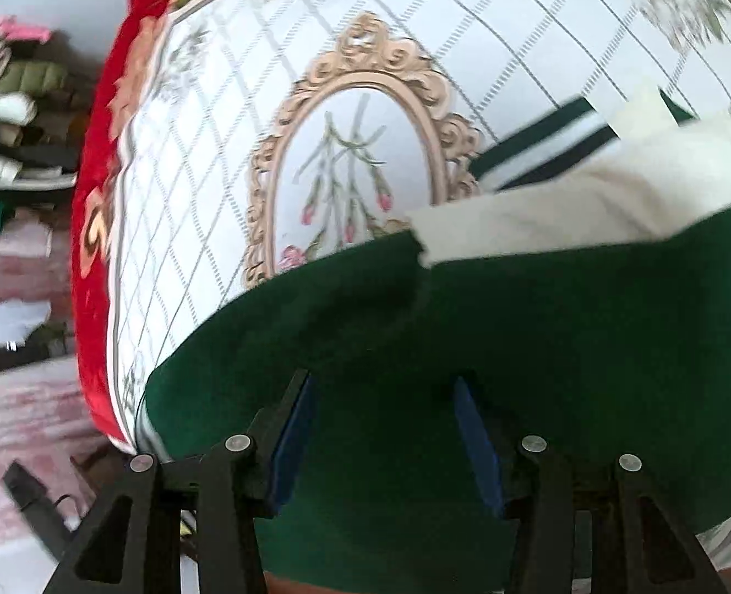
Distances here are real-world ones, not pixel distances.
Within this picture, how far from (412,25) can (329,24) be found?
3.33 inches

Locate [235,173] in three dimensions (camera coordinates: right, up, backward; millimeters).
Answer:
(-126, 118, -294)

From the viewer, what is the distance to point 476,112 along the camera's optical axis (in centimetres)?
19.5

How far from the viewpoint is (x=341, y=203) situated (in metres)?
0.246

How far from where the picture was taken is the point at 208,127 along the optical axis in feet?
1.034

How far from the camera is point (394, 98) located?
219mm

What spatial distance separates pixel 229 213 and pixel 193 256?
7.4 centimetres

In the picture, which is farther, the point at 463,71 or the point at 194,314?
the point at 194,314

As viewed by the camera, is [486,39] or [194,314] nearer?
[486,39]

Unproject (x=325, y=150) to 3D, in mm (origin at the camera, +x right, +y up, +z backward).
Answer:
(-32, 114, -247)

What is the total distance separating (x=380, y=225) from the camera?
0.234m

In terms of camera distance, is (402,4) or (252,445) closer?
(252,445)

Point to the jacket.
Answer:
[579,357]

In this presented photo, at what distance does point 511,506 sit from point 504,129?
0.211 metres

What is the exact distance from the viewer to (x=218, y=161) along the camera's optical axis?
30.6cm

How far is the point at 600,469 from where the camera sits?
0.064 m

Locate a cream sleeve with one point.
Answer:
(607, 203)

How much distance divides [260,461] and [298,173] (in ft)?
0.766

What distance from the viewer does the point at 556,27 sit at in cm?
15.8
